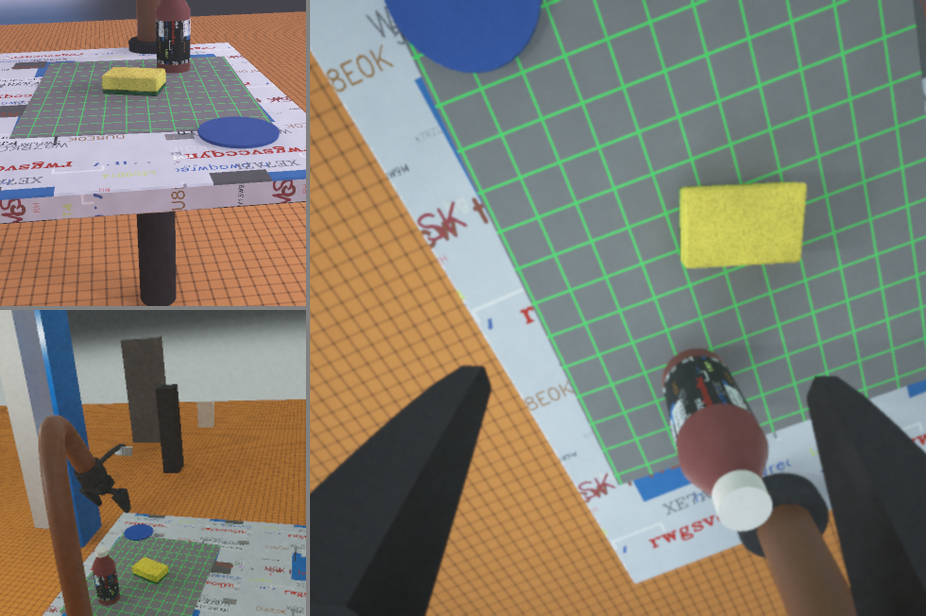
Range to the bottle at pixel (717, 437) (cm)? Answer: 24.7
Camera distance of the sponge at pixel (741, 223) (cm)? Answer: 28.9
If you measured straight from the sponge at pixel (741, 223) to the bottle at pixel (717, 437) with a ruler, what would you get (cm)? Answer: 14.5
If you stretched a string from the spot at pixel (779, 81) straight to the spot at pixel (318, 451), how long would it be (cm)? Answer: 130.6
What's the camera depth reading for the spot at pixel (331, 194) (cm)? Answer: 91.0
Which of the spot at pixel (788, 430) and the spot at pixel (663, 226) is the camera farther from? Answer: spot at pixel (788, 430)
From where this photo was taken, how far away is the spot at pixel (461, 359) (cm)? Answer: 103.4
